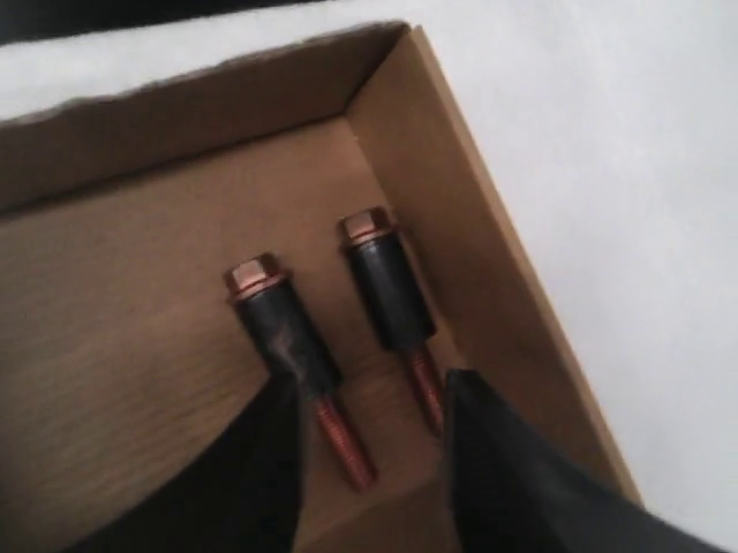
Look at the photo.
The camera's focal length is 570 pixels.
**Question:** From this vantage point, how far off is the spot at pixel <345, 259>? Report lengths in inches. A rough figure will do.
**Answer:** 8 inches

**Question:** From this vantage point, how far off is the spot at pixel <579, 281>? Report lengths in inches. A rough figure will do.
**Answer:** 9 inches

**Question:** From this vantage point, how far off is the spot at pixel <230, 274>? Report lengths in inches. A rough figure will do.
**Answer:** 7 inches

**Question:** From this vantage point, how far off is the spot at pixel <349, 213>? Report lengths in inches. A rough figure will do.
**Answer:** 8 inches

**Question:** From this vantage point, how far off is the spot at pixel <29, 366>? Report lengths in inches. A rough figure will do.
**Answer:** 6 inches

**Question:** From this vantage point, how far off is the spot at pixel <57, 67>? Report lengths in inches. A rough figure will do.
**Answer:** 7 inches

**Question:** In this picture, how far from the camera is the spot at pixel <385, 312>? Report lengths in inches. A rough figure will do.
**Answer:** 7 inches

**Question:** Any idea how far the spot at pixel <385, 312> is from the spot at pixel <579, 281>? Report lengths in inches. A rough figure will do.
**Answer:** 4 inches

